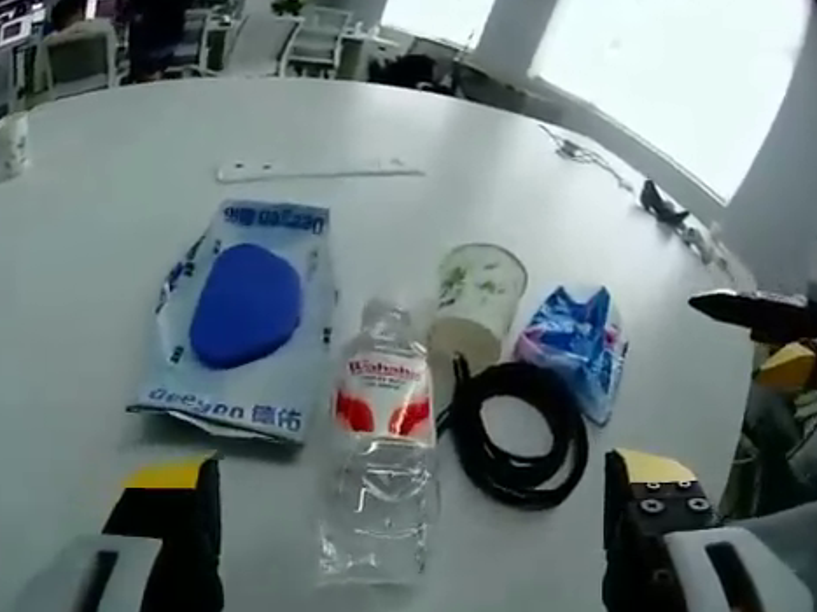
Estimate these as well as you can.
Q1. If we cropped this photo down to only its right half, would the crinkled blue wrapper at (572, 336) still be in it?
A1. Yes

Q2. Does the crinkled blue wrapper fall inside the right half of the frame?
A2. Yes

